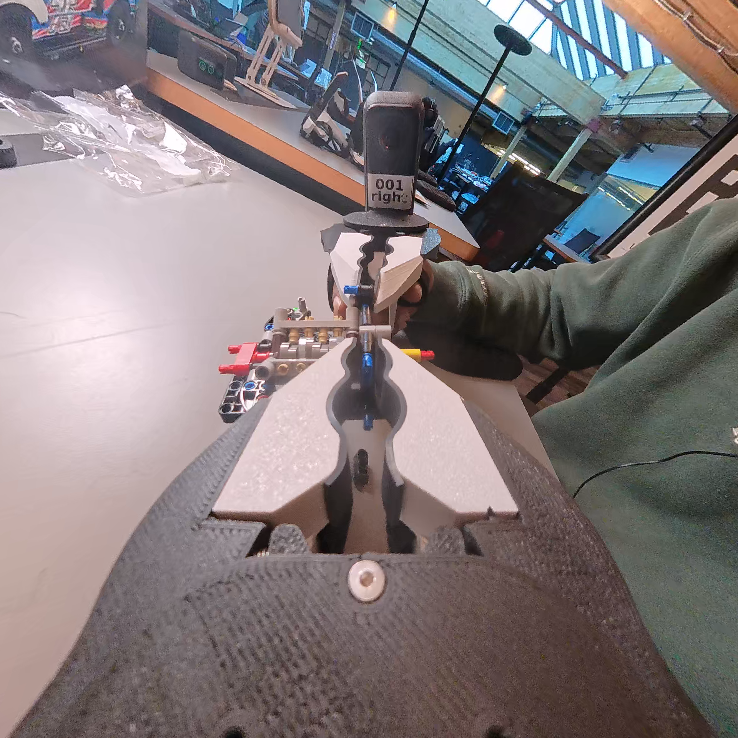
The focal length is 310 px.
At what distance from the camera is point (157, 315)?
0.229m

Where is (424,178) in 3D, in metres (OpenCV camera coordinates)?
(0.212, -0.722, 1.174)

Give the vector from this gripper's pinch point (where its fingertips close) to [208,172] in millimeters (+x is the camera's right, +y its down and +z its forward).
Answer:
(-227, -264, 287)

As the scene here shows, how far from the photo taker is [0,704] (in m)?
0.094

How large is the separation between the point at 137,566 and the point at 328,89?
83.7 centimetres

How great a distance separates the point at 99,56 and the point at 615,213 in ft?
21.156

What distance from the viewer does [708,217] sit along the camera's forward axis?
295mm

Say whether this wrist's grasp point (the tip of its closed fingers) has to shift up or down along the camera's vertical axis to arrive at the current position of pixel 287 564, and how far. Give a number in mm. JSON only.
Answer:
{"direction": "down", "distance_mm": 47}

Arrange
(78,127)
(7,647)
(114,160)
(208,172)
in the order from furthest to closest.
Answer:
(208,172) → (78,127) → (114,160) → (7,647)

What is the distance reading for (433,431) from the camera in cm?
8.4

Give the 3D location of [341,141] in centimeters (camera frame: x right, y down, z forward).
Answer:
(-6.1, -51.3, 69.9)

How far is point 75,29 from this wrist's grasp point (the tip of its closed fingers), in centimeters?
56.4

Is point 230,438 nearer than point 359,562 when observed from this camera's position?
No

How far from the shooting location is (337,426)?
86 mm

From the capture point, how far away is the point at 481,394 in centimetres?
35.3

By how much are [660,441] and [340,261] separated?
29.1 cm

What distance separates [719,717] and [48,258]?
0.492m

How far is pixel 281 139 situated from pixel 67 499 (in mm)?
632

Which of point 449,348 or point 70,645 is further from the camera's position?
point 449,348

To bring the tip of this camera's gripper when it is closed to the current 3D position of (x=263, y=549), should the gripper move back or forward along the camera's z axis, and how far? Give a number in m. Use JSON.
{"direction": "back", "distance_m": 0.093}

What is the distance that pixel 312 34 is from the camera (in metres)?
4.523

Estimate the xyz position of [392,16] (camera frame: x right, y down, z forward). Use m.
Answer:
(0.334, -5.070, 4.452)

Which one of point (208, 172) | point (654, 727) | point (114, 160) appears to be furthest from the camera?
point (208, 172)

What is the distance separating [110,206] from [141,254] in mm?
83

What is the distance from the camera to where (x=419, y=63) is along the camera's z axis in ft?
15.737

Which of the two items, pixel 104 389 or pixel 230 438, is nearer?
pixel 230 438

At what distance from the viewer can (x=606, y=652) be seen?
0.043m
